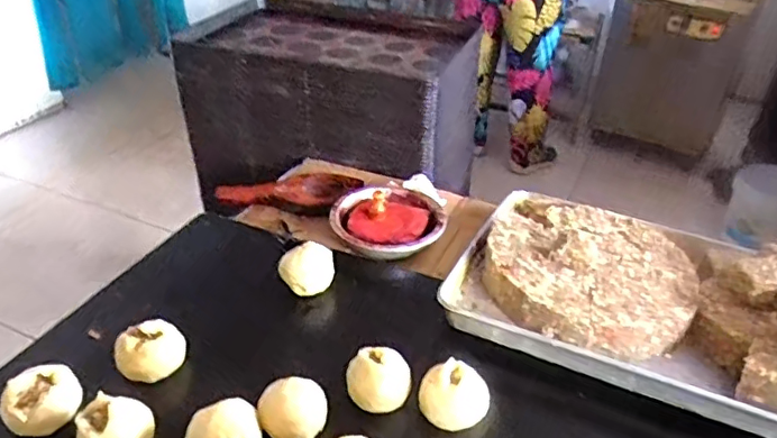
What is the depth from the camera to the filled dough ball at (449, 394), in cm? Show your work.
Edges: (453, 357), (453, 432)
Real size across the view ≈ 8.8 cm
Size in the image = 432 - 357 = 75 px
Focal length ≈ 630 px
Depth = focal length · real size / size in the image = 630 · 8.8 / 75 = 73.9 cm
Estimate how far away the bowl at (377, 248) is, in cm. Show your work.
Edges: (328, 222), (447, 222)
Real size across the view ≈ 19.8 cm
Size in the image = 447 - 328 = 119 px
Depth = focal length · real size / size in the image = 630 · 19.8 / 119 = 104.8 cm
